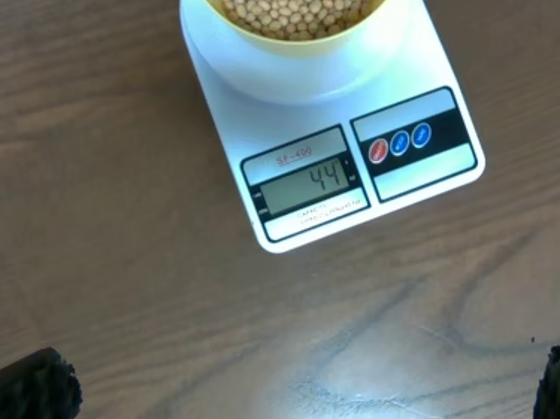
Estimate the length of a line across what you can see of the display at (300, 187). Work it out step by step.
Physical size ≈ 5.2 cm
Opposite edges: (266, 200), (344, 171)
Size in pixels = √((344 − 266)² + (200 − 171)²) = 83 px
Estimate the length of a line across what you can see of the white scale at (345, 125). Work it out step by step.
Physical size ≈ 14.9 cm
Opposite edges: (214, 119), (436, 39)
Size in pixels = √((436 − 214)² + (119 − 39)²) = 236 px
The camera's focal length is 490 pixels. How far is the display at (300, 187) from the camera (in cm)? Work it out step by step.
Distance = focal length × physical size / size in pixels = 490 × 5.2 / 83 = 30.7 cm
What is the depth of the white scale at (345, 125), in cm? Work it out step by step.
Distance = focal length × physical size / size in pixels = 490 × 14.9 / 236 = 30.9 cm
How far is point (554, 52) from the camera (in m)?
0.330
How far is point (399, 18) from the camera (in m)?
0.298
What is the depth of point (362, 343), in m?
0.310
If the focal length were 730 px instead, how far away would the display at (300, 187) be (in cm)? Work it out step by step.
Distance = focal length × physical size / size in pixels = 730 × 5.2 / 83 = 45.7 cm
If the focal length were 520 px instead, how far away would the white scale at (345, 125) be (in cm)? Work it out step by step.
Distance = focal length × physical size / size in pixels = 520 × 14.9 / 236 = 32.8 cm
